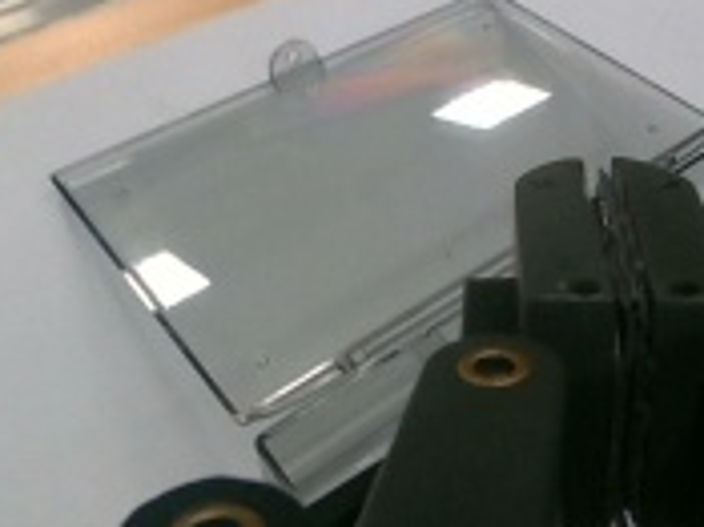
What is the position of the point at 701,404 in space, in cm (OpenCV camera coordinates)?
(3.4, 1.4, 8.2)

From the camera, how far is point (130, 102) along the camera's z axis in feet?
1.073

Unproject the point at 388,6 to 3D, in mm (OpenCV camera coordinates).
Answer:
(15, -104, 358)

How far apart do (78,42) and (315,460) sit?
7.51 inches

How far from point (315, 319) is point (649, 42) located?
20.7cm

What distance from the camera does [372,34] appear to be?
1.146 feet

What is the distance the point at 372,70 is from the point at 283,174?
0.203ft

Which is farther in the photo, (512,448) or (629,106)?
(629,106)

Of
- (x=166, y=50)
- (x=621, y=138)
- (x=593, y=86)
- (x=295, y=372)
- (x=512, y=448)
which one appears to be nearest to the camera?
(x=512, y=448)

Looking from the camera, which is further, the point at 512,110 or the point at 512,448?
the point at 512,110

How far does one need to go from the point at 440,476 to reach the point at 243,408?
0.164 m

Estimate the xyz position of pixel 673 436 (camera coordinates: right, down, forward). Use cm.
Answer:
(3.2, 1.8, 8.4)

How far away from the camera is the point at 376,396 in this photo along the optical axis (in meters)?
0.243

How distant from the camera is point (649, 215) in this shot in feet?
0.325

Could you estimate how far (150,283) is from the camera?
0.868ft

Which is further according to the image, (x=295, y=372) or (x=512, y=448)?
(x=295, y=372)

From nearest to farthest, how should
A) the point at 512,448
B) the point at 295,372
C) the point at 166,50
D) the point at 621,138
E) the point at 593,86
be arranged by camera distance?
the point at 512,448
the point at 295,372
the point at 621,138
the point at 593,86
the point at 166,50

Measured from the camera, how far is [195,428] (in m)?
0.267

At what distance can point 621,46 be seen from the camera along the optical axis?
0.357m

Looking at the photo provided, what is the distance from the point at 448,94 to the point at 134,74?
0.112 m

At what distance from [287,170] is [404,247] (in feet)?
0.180

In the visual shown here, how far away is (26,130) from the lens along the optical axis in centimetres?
31.8

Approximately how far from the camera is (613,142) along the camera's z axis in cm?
28.2
